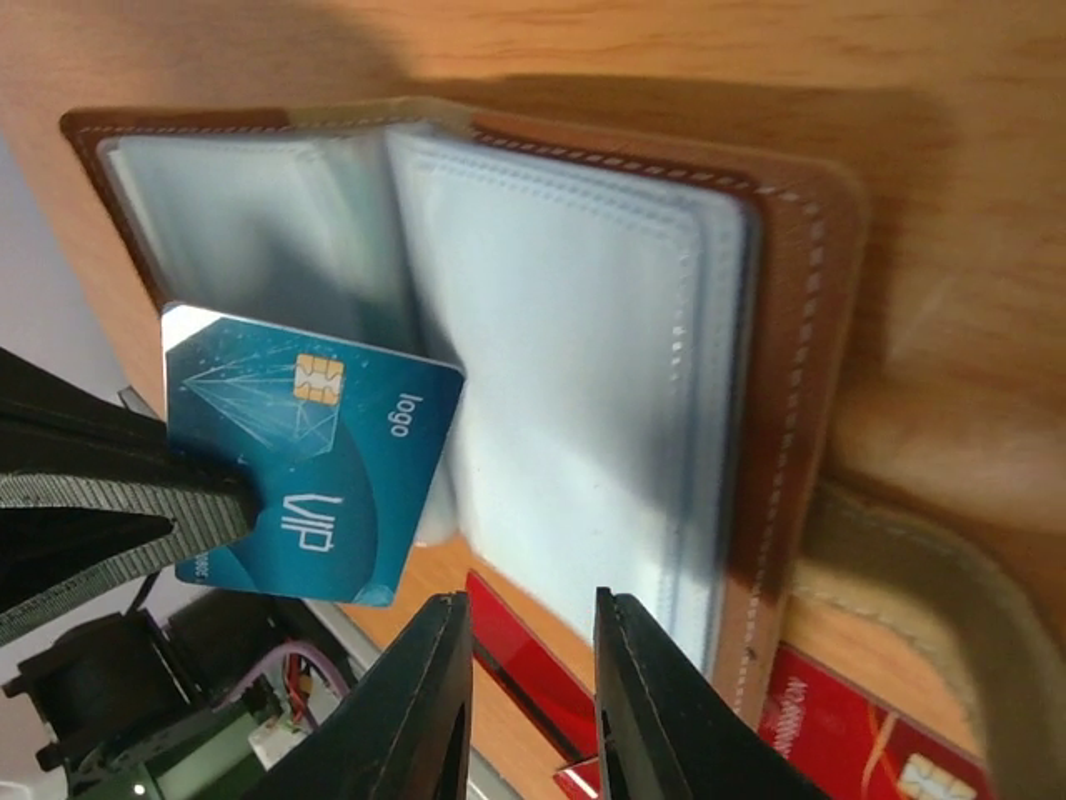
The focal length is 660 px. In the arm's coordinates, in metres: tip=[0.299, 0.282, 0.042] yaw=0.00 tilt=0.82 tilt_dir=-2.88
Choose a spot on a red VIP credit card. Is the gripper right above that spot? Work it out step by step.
Red VIP credit card: pixel (850, 742)
Going straight down, the gripper lands at: (629, 546)
Error right in the picture ≈ 0.040 m
Error up in the picture ≈ -0.025 m
Picture right, in the arm's axes = (cos(yaw), sin(yaw)) = (cos(0.00), sin(0.00)) = (1.000, 0.000)
Picture up, in the arm's axes = (-sin(yaw), cos(yaw)) = (0.000, 1.000)
Move = error right * picture right + error up * picture up = 0.040 * (1.000, 0.000) + (-0.025) * (0.000, 1.000) = (0.040, -0.025) m
New position = tip + move = (0.299, 0.282) + (0.040, -0.025) = (0.339, 0.257) m
Length of the move = sqrt(0.040^2 + (-0.025)^2) = 0.047 m
Lined up (within 0.02 m)? 0.047 >= 0.02, so no
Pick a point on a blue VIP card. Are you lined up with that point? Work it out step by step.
Blue VIP card: pixel (335, 425)
Going straight down, the gripper lands at: (629, 546)
Error right in the picture ≈ -0.059 m
Error up in the picture ≈ 0.001 m
Picture right, in the arm's axes = (cos(yaw), sin(yaw)) = (cos(0.00), sin(0.00)) = (1.000, 0.000)
Picture up, in the arm's axes = (-sin(yaw), cos(yaw)) = (0.000, 1.000)
Move = error right * picture right + error up * picture up = -0.059 * (1.000, 0.000) + 0.001 * (0.000, 1.000) = (-0.059, 0.001) m
New position = tip + move = (0.299, 0.282) + (-0.059, 0.001) = (0.240, 0.283) m
Length of the move = sqrt((-0.059)^2 + 0.001^2) = 0.059 m
Lined up (within 0.02 m)? 0.059 >= 0.02, so no
